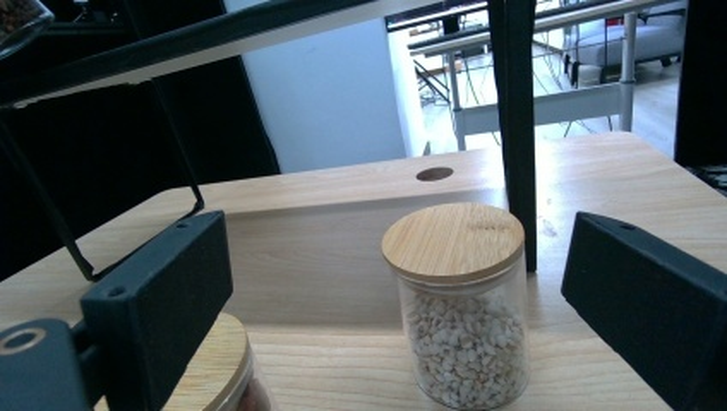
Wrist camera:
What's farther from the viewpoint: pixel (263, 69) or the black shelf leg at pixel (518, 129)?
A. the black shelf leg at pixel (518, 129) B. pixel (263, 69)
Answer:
B.
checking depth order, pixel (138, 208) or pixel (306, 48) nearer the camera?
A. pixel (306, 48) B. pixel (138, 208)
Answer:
B.
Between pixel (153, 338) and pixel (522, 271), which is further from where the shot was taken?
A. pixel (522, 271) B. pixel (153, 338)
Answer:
A.
